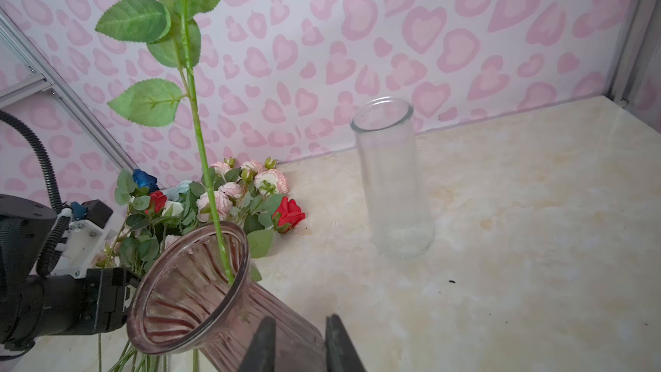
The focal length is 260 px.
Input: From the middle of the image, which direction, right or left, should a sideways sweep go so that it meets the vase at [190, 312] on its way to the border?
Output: left
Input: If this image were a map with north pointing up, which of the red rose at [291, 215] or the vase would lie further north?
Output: the red rose
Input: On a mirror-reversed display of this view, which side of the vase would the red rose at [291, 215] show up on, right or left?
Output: left
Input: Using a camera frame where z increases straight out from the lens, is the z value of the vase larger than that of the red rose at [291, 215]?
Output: no
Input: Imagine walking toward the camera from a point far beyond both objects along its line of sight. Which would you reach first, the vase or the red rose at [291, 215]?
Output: the red rose
